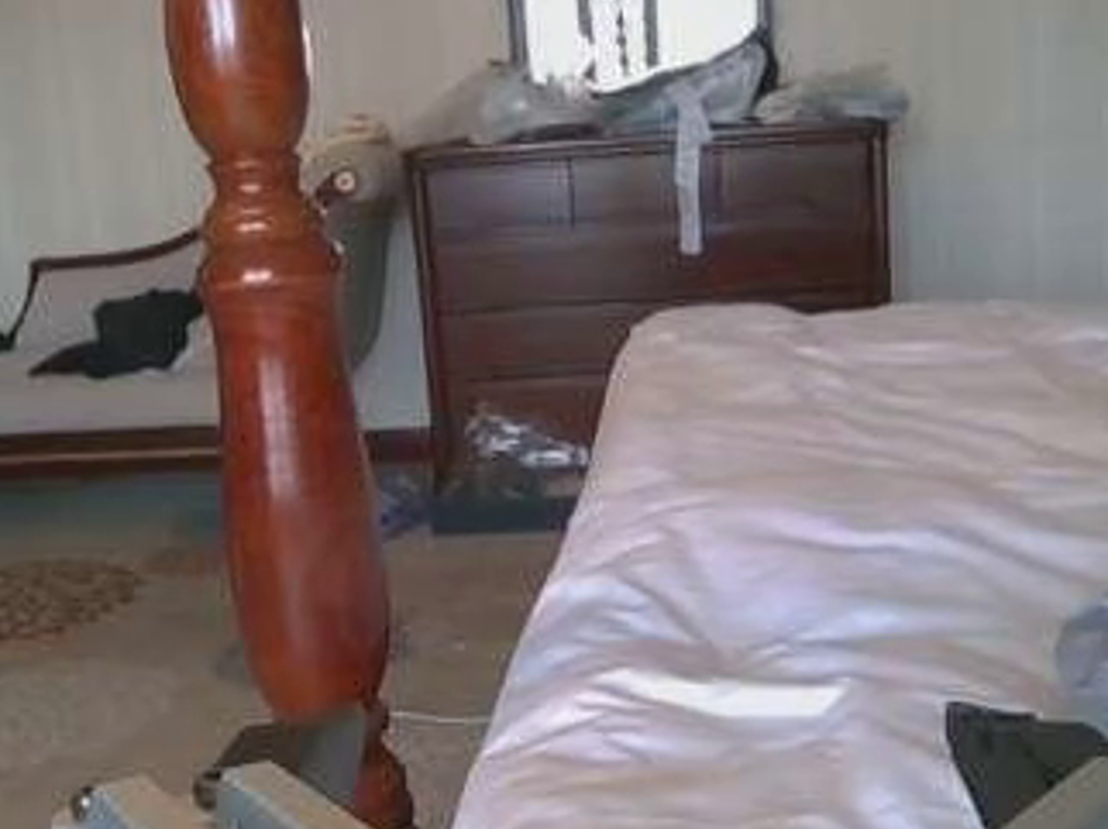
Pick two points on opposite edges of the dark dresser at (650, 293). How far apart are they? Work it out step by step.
True size ≈ 115.1 cm
Opposite edges: (424, 314), (887, 272)
Size in the image = √((887 - 424)² + (314 - 272)²) = 465 px
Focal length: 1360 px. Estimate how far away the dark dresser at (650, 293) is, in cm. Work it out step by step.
Distance from the camera = focal length · true size / size in the image = 1360 · 115.1 / 465 = 336.6 cm
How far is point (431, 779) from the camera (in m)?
1.963
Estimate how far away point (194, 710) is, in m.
2.268
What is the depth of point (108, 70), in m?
3.858
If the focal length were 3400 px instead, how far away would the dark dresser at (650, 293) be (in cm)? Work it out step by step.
Distance from the camera = focal length · true size / size in the image = 3400 · 115.1 / 465 = 841.6 cm
